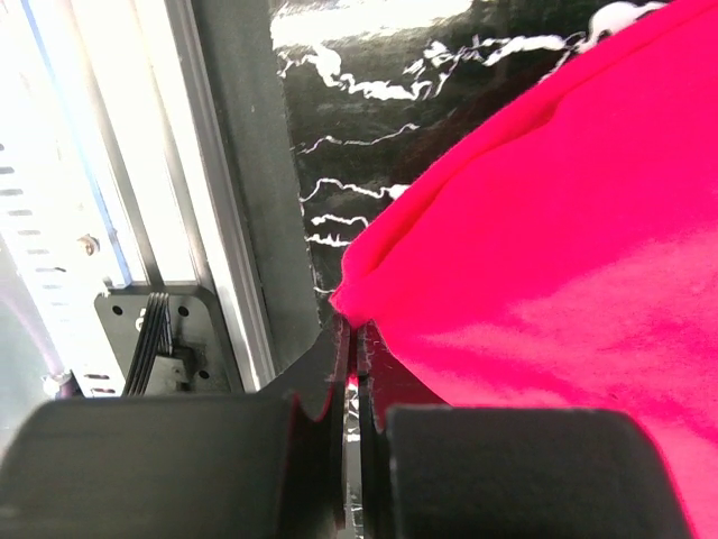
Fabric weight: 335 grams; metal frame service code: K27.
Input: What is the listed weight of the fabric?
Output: The fabric's listed weight is 335 grams.
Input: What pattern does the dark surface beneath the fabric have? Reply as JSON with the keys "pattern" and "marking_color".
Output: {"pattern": "marble-like veins", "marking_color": "white"}
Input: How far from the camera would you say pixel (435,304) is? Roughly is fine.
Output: 16 cm
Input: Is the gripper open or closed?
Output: The gripper is closed, with its tips together.
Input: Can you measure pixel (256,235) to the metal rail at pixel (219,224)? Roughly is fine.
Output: 2 cm
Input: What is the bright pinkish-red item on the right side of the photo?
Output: It is a piece of soft fabric.
